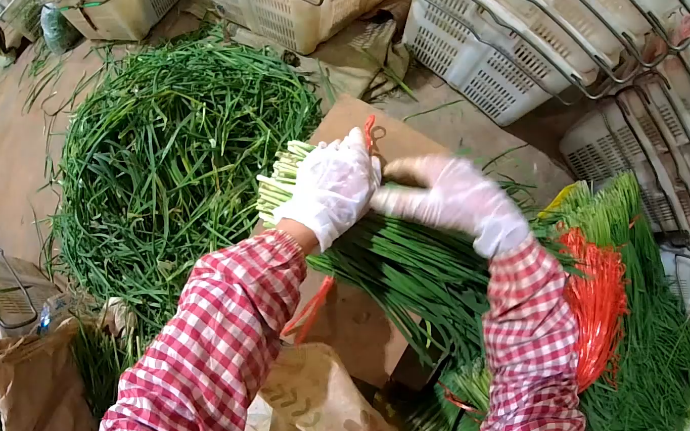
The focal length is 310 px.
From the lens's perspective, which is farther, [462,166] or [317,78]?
[317,78]

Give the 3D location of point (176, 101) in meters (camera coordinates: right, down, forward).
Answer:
(-0.340, -0.244, 0.538)

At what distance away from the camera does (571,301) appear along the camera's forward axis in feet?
1.469

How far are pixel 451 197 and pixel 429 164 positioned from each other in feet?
0.148

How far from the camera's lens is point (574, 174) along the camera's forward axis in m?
0.843

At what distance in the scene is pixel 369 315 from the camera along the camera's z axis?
0.405m

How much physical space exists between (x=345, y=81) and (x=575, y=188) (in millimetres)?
735

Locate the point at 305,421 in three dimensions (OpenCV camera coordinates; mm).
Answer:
(-37, 185, 234)

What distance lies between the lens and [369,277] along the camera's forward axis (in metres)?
0.381

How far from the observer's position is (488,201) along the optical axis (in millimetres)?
247

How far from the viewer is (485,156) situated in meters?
0.785

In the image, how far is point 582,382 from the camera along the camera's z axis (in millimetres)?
387

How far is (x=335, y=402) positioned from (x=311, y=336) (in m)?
0.128

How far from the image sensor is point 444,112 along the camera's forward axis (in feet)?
2.607

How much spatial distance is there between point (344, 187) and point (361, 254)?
9.3cm

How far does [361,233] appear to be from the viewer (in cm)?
34.8

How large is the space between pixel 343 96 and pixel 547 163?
72.6 cm

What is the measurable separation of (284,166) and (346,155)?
0.083m

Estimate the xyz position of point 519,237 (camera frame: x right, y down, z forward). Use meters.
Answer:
(0.151, 0.015, 0.237)
